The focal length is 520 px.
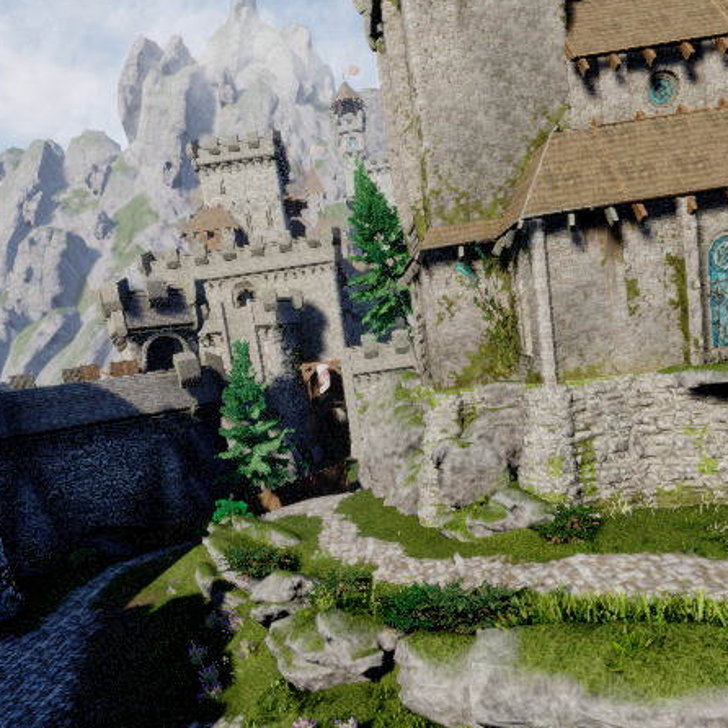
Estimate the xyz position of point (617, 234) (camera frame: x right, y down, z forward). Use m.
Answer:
(8.51, -4.23, 18.66)

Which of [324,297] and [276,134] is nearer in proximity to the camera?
[324,297]

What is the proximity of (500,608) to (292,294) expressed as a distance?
45.5 meters

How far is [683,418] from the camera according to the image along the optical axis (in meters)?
17.6

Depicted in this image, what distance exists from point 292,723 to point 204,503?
890 inches

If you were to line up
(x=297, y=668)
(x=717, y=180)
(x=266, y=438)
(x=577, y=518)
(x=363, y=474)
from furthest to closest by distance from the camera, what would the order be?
(x=266, y=438)
(x=363, y=474)
(x=717, y=180)
(x=577, y=518)
(x=297, y=668)

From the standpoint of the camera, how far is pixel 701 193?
18.2 meters

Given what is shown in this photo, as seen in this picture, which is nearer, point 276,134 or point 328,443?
point 328,443

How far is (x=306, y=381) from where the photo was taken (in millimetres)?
51578

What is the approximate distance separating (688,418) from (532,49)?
1478cm

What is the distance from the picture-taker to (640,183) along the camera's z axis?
1855 cm

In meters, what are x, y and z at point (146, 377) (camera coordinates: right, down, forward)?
(-14.01, 1.03, 32.94)

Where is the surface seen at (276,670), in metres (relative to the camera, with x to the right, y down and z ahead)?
(-2.58, 8.99, 14.26)

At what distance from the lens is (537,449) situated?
17773 millimetres

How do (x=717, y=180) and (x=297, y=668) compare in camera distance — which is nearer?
(x=297, y=668)

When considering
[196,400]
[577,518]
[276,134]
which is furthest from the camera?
[276,134]

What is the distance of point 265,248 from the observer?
185 ft

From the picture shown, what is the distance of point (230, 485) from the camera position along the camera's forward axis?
34274 mm

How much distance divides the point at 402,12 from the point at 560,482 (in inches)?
736

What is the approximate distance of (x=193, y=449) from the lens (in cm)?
3421

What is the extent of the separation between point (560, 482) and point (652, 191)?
998cm

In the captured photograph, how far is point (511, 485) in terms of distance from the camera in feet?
59.5

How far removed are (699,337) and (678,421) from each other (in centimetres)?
302
